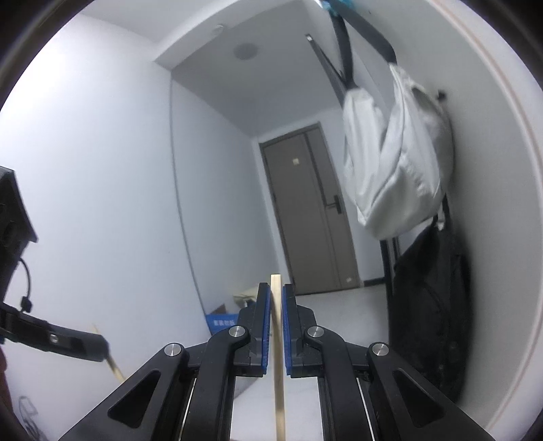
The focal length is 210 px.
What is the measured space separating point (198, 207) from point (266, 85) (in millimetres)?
1984

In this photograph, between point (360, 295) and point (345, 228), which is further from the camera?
point (345, 228)

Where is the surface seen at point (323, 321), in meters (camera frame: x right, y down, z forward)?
(0.408, 0.744, 1.680)

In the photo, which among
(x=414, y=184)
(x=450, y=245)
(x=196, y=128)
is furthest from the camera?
(x=196, y=128)

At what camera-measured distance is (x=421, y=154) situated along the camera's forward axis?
19.7 centimetres

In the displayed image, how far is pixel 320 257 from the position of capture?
8.045 ft

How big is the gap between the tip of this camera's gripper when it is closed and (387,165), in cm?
21.8

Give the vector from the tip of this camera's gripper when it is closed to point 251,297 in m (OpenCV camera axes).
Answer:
(-0.195, 0.452, 1.466)

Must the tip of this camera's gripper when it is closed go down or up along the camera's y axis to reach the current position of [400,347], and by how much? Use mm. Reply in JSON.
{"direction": "down", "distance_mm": 191}

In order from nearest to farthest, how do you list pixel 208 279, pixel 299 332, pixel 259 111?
1. pixel 299 332
2. pixel 208 279
3. pixel 259 111

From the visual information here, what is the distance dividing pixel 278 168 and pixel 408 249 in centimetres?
236.3

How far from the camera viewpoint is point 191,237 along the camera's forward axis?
138.6 cm

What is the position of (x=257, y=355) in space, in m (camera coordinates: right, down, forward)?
(-0.007, 0.044, 0.068)

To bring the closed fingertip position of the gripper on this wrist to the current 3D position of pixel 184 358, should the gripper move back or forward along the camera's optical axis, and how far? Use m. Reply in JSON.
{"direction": "back", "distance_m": 0.066}

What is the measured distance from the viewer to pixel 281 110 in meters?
2.453

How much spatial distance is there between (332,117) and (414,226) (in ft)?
8.104

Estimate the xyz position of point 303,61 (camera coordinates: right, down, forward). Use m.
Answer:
(0.330, -2.103, 1.862)

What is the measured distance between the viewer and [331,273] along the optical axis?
241.6cm

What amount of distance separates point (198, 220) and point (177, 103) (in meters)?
1.083

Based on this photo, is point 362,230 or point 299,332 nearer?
point 299,332

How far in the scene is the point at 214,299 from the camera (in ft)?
4.757

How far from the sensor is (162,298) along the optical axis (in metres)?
1.043

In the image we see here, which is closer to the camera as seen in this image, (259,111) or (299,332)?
(299,332)

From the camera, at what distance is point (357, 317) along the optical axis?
1.562 metres

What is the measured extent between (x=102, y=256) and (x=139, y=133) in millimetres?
828

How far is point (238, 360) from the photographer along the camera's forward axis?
0.067m

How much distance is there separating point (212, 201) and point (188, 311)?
918 mm
